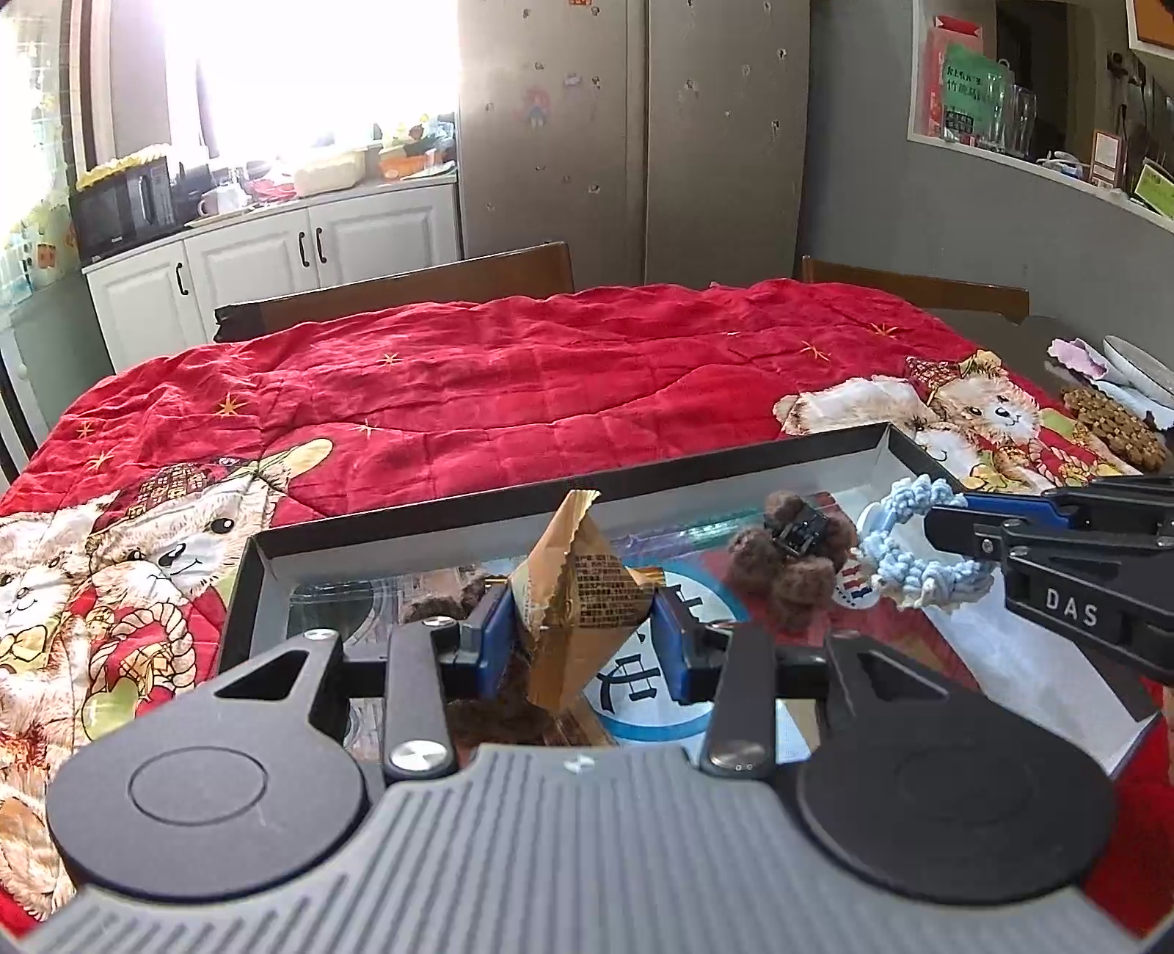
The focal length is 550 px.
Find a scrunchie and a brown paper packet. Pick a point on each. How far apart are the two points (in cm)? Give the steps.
Scrunchie: at (910, 581), depth ≈ 17.5 cm
Brown paper packet: at (577, 601), depth ≈ 13.5 cm
Gap in the image plane ≈ 12.5 cm
Depth gap = 17.5 - 13.5 = 4.0 cm
Total distance = sqrt(gap in the image plane^2 + depth gap^2) = sqrt(12.5^2 + 4.0^2) = 13.1 cm
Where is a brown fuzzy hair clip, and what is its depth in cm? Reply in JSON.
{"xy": [792, 584], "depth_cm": 18.9}
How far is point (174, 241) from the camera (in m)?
1.26
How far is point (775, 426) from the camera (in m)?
0.34
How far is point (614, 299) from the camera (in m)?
0.50
